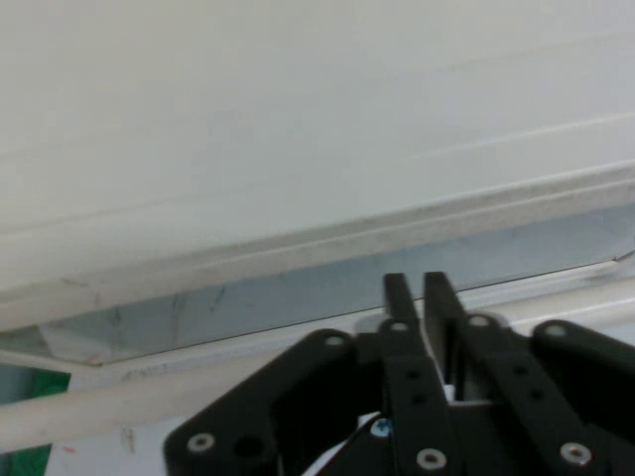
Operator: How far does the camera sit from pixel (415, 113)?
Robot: 239 millimeters
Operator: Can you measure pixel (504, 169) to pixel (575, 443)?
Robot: 158 millimeters
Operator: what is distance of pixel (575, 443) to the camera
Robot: 98 millimeters
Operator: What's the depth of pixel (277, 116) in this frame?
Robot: 236 millimeters
